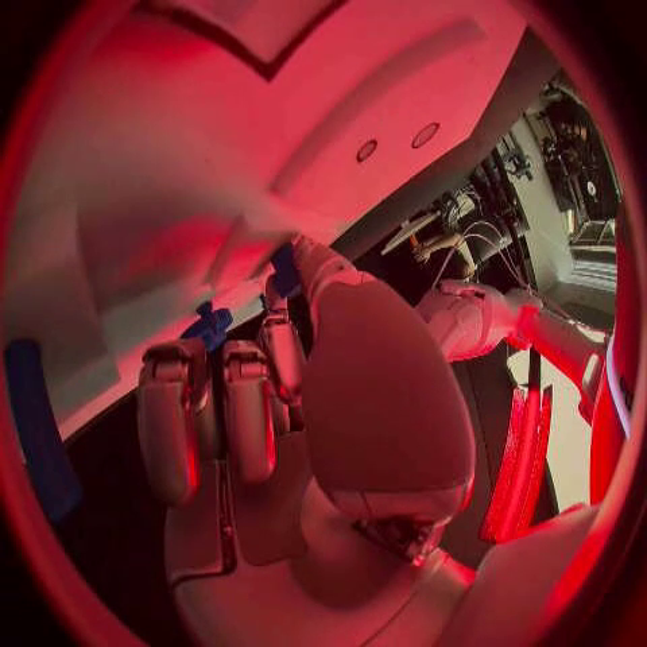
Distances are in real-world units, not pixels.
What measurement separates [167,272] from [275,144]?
65 mm

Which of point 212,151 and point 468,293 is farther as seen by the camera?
point 468,293

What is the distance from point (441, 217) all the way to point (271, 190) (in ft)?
4.976

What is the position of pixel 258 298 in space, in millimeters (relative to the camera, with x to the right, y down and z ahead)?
(-78, -26, 227)

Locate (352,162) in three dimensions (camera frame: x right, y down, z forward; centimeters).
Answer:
(1.7, -6.5, 7.6)

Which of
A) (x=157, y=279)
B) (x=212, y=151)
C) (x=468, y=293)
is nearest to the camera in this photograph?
(x=212, y=151)

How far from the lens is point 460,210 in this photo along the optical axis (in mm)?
908

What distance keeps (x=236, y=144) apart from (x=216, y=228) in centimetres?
3.5

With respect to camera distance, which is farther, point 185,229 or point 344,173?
point 344,173

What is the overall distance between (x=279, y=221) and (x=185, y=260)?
0.053 metres

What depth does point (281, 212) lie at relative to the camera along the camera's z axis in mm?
89

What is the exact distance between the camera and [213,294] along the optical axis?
12.2 centimetres

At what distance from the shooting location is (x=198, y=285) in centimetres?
9.6

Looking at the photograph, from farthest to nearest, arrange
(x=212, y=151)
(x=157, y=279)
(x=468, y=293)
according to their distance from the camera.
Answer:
(x=468, y=293), (x=157, y=279), (x=212, y=151)

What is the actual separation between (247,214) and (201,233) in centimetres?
2.2

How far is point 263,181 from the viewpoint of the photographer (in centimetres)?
6.4

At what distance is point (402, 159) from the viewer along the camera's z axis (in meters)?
0.100

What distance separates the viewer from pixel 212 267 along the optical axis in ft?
0.302

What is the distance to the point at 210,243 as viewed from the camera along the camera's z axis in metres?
0.074

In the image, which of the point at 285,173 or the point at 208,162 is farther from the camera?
the point at 285,173

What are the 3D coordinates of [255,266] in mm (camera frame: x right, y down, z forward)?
(-44, -32, 120)

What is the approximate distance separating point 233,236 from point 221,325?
98mm

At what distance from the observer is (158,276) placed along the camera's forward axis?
0.062m
